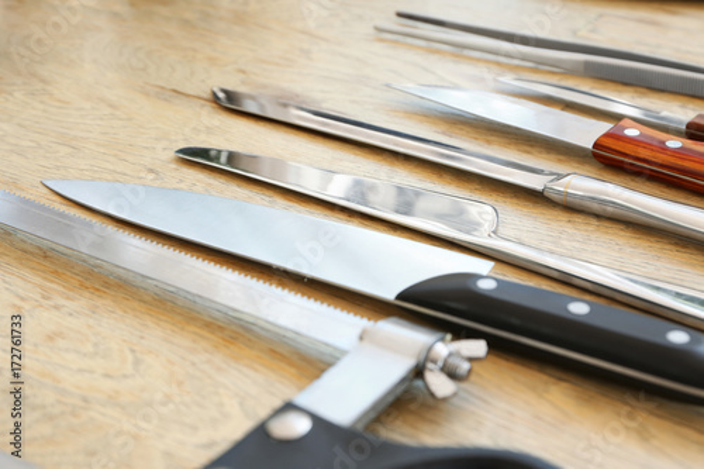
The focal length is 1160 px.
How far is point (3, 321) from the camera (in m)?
0.493
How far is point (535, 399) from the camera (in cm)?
44.6
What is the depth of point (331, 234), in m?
0.508
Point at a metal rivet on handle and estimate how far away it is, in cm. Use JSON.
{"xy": [289, 424], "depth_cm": 39.3}
